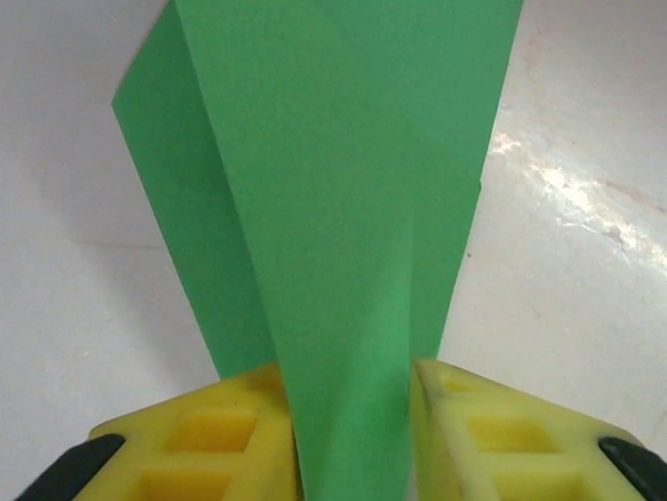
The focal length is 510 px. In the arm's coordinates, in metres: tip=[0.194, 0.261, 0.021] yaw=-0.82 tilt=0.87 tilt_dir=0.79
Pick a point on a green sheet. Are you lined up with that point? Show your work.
Green sheet: pixel (350, 21)
Spot straight below the gripper: (362, 383)
Gap right in the picture ≈ -0.004 m
Gap up in the picture ≈ 0.090 m
Picture right, in the arm's axes = (cos(yaw), sin(yaw)) = (cos(-0.82), sin(-0.82)) = (0.682, -0.731)
Picture up, in the arm's axes = (-sin(yaw), cos(yaw)) = (0.731, 0.682)
Move = gap right · picture right + gap up · picture up = -0.004 · (0.682, -0.731) + 0.090 · (0.731, 0.682) = (0.063, 0.064) m
Target = tip + move = (0.194, 0.261) + (0.063, 0.064) = (0.257, 0.325) m
Length of the move = √(0.063² + 0.064²) = 0.090 m
Lined up (within 0.02 m)? 0.090 ≥ 0.02, so no
